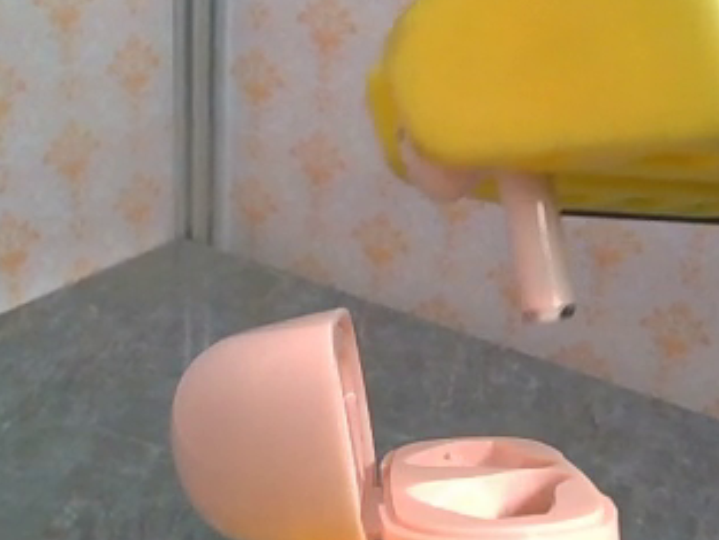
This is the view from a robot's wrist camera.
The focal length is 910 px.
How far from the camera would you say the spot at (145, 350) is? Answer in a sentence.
In camera coordinates, the spot at (145, 350) has a depth of 70.5 cm.
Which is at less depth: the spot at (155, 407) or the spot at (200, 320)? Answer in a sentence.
In this photo, of the spot at (155, 407) and the spot at (200, 320), the one closer to the camera is the spot at (155, 407).
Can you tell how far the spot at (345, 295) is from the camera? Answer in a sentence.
The z-distance from the camera to the spot at (345, 295) is 81.2 cm.
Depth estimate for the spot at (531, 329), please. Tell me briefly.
The spot at (531, 329) is at a depth of 79.5 cm.
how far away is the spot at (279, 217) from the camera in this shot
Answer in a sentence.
The distance between the lens and the spot at (279, 217) is 90.3 cm.
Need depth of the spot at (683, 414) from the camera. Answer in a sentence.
From the viewpoint of this photo, the spot at (683, 414) is 67.1 cm away.
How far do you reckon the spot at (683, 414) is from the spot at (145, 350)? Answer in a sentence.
The distance separating the spot at (683, 414) and the spot at (145, 350) is roughly 41.3 cm.
